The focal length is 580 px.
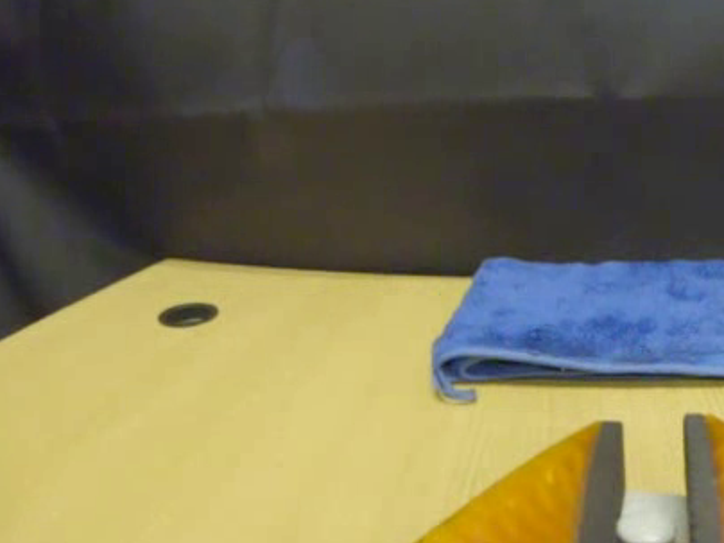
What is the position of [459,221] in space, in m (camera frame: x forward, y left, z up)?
(0.544, -0.094, 0.055)

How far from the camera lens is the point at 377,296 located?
56.1 centimetres

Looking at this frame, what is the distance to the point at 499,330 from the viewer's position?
1.235 ft

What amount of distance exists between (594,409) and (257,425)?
215 mm

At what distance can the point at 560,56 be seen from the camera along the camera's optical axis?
45.0 cm

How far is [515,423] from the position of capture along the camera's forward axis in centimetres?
32.8

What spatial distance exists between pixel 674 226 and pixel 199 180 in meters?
0.51

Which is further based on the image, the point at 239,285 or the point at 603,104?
the point at 239,285

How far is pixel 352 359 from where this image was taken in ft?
1.45

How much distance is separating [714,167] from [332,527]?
45.4 cm

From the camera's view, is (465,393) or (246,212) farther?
(246,212)

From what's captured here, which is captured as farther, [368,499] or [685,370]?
[685,370]

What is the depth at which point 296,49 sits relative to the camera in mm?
543

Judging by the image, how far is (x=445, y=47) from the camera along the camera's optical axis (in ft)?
1.60

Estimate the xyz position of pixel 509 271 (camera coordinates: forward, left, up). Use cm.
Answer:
(49.2, -13.0, 0.0)

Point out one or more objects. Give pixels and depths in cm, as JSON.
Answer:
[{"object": "folded blue towel", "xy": [676, 319], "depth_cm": 35.2}, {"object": "wooden table", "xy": [212, 456], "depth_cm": 33.5}]

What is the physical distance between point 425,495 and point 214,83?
1.652 feet

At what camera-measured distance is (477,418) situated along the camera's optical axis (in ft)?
1.12
